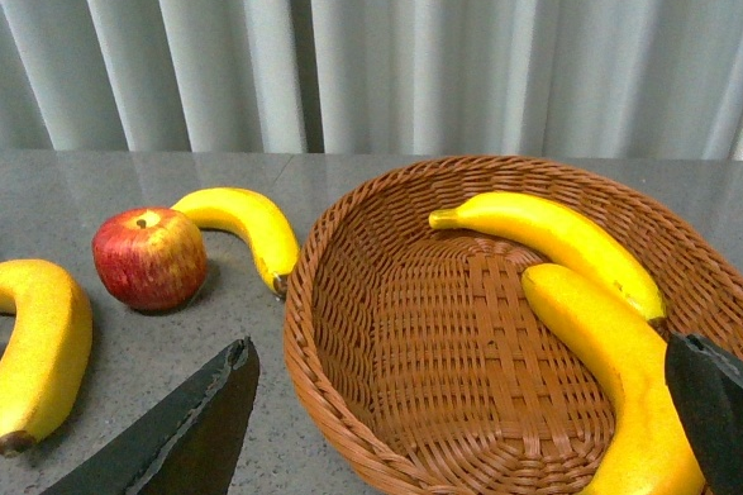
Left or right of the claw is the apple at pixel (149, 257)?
left
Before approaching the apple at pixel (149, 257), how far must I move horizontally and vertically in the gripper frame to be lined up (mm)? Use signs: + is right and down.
-179, 110
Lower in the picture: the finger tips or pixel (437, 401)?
pixel (437, 401)
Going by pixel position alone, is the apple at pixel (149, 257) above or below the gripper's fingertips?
above
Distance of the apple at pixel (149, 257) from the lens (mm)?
333
